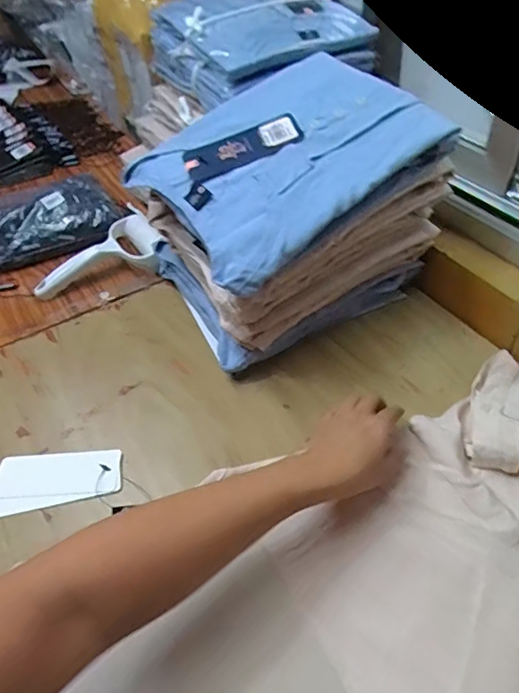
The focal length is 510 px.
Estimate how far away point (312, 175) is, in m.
0.501
